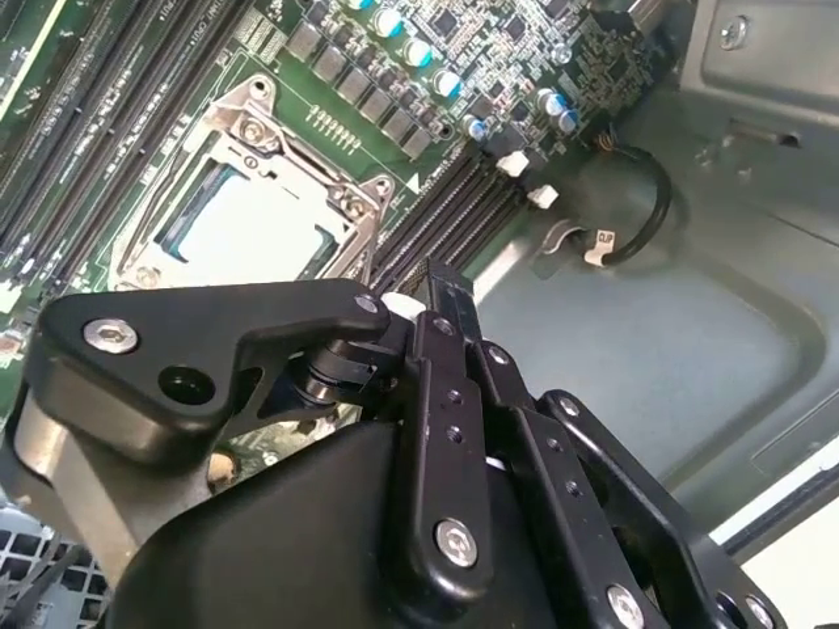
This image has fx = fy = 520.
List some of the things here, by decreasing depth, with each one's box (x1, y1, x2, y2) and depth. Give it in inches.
1. black memory slot: [372, 165, 496, 292]; 8.6 in
2. black memory slot: [374, 145, 476, 273]; 8.1 in
3. green motherboard: [0, 0, 671, 409]; 6.8 in
4. black memory slot: [0, 0, 169, 265]; 6.8 in
5. black cable: [602, 145, 673, 267]; 6.8 in
6. black memory slot: [46, 0, 253, 296]; 6.4 in
7. black memory slot: [18, 0, 218, 270]; 6.4 in
8. black memory slot: [0, 0, 142, 235]; 6.1 in

